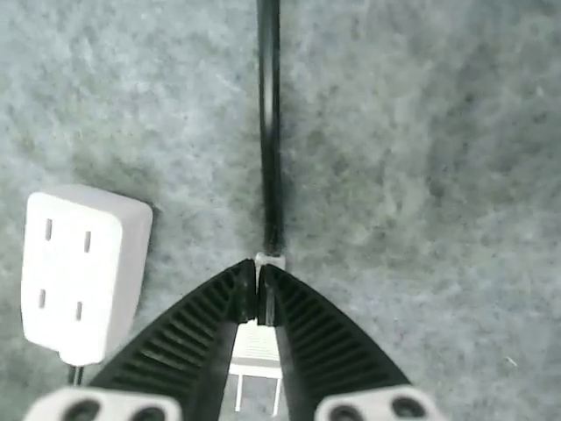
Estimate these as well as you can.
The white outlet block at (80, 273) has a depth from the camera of 4.4 inches.
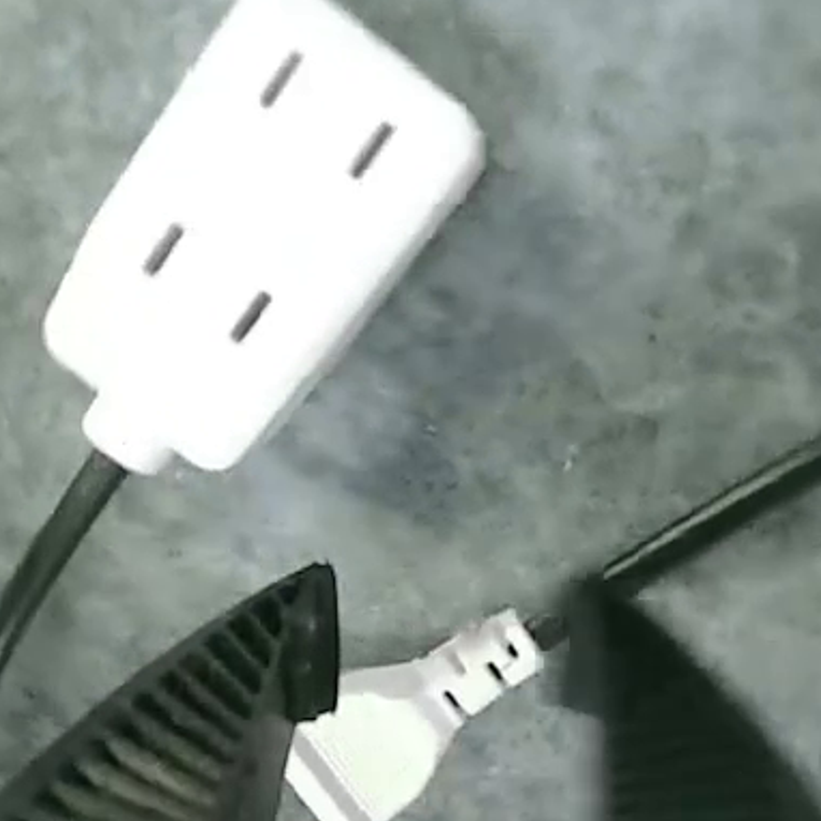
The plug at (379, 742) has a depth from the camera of 5.2 inches.
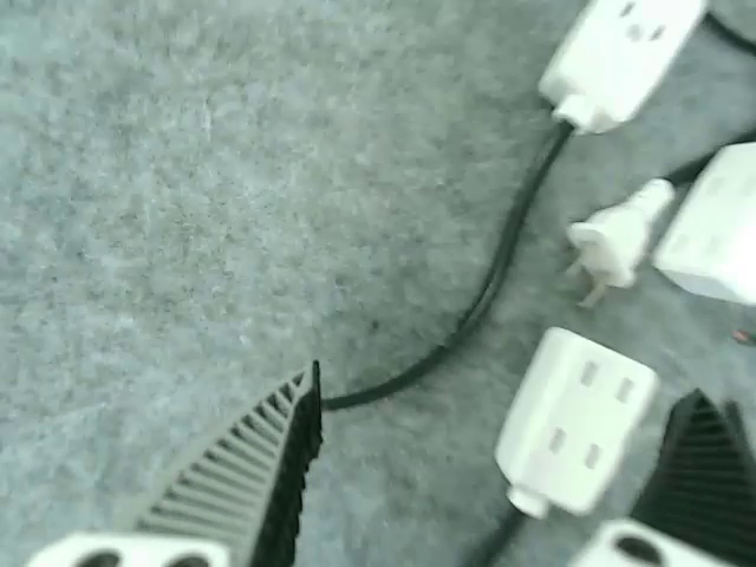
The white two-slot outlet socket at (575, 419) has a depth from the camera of 6.2 inches.
